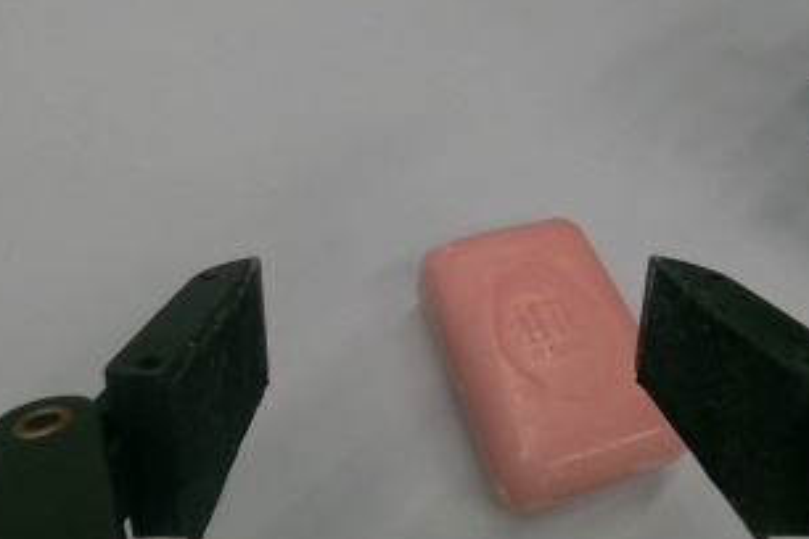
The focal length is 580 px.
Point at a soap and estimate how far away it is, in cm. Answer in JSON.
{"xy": [548, 355], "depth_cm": 15.1}
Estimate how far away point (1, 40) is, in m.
0.266
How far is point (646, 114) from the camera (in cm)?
24.9
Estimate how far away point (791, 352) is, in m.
0.069
